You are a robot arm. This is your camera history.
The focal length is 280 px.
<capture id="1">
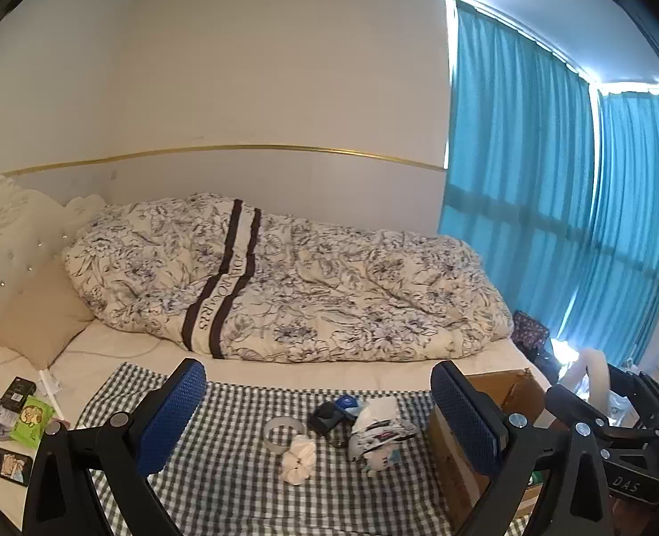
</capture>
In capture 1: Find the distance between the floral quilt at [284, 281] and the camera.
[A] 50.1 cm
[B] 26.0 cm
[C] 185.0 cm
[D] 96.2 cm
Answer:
[D]
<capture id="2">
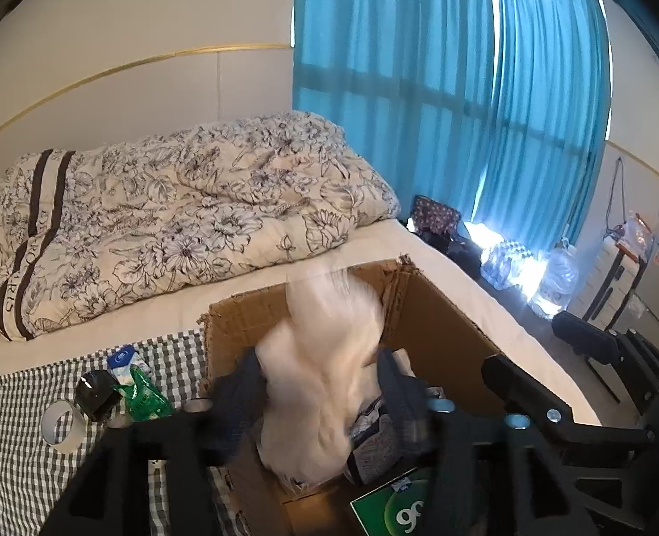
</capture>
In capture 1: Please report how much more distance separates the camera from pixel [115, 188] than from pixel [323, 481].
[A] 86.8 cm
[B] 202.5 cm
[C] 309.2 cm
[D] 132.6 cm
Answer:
[A]
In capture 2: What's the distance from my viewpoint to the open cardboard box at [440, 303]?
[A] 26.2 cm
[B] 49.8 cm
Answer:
[A]
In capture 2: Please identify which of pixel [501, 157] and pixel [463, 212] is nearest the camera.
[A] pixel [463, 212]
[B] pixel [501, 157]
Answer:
[B]
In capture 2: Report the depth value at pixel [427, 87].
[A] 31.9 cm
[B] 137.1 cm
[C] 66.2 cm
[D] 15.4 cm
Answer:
[B]
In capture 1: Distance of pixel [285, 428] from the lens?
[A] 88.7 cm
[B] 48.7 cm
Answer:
[B]
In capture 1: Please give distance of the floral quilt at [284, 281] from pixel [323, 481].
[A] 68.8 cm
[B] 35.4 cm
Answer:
[A]
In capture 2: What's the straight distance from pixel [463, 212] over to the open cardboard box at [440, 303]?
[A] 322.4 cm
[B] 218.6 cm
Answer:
[B]
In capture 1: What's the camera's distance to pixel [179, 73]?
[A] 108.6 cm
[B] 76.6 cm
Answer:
[A]
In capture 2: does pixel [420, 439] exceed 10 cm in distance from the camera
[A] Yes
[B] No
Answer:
[B]
